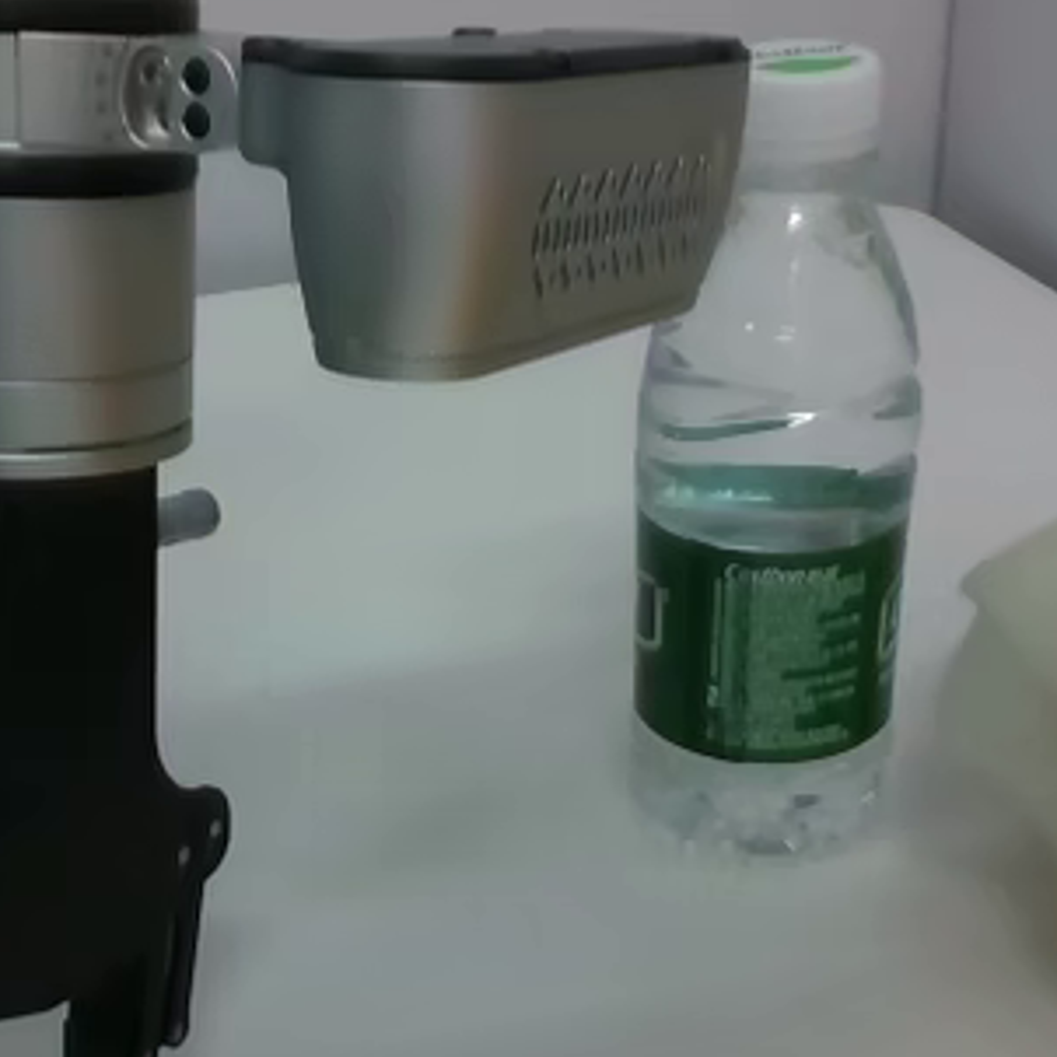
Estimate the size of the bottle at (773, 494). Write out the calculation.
Physical size ≈ 18.1 cm
Opposite edges: (748, 853), (805, 50)
Size in the image = √((805 − 748)² + (853 − 50)²) = 805 px
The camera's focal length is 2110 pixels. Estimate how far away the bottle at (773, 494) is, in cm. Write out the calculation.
Depth = focal length × physical size / size in the image = 2110 × 18.1 / 805 = 47.4 cm
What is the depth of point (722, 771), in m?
0.484
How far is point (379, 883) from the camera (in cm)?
50.3
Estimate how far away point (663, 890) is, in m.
0.494
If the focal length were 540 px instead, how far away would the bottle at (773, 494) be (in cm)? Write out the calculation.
Depth = focal length × physical size / size in the image = 540 × 18.1 / 805 = 12.1 cm
